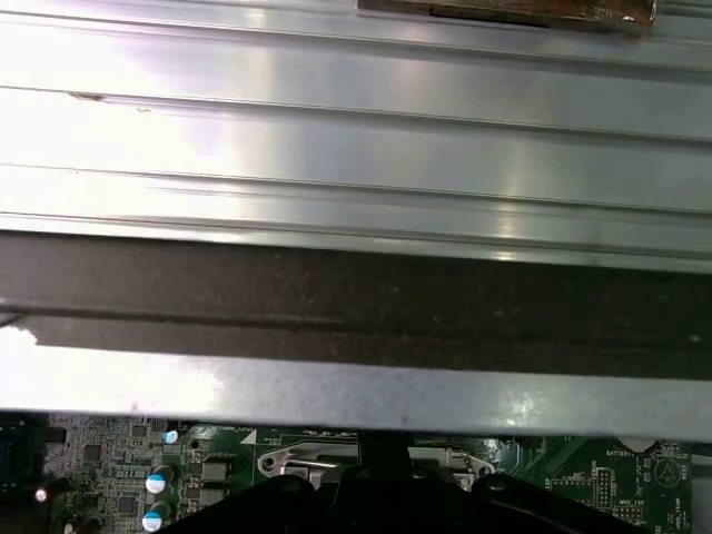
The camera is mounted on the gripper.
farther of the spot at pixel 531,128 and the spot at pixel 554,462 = The spot at pixel 531,128
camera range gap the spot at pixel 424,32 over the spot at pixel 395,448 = 10.4 cm
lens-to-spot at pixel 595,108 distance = 23.3 cm
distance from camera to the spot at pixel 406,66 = 23.0 cm
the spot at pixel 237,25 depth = 22.7 cm
